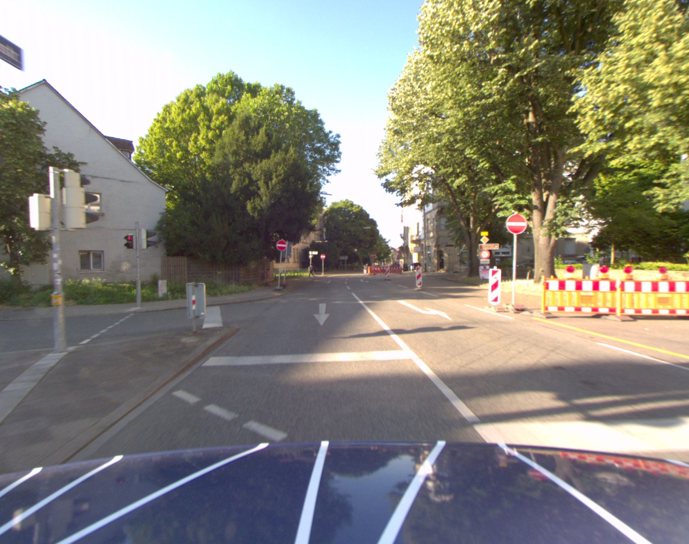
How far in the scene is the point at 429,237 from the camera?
164 feet

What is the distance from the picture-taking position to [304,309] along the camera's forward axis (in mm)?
12671

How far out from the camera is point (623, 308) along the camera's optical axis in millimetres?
11853

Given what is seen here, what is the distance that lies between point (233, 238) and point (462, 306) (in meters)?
12.8

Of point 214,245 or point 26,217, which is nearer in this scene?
point 26,217

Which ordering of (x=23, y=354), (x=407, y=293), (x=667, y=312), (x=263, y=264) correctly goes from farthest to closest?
(x=263, y=264) → (x=407, y=293) → (x=667, y=312) → (x=23, y=354)

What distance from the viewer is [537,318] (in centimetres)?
957

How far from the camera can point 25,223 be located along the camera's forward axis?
5.57 meters

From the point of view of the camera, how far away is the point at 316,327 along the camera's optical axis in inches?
360

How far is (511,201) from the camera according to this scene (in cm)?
1867

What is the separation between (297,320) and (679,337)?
8.93 meters

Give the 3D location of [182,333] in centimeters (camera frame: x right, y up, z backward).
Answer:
(-415, -158, -857)

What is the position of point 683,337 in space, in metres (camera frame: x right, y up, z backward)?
(7.21, -1.39, -7.78)

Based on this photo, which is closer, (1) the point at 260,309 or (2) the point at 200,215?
(1) the point at 260,309

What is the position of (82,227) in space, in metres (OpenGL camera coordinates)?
(-4.78, 0.82, -5.99)

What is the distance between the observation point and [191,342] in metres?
7.07

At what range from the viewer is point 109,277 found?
773 inches

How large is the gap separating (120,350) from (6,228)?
1104 centimetres

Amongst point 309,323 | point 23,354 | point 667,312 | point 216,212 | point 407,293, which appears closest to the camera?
point 23,354

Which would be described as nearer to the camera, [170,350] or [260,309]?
[170,350]

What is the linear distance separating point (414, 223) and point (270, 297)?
44300 mm

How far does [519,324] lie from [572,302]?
688cm

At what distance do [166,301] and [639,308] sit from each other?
694 inches
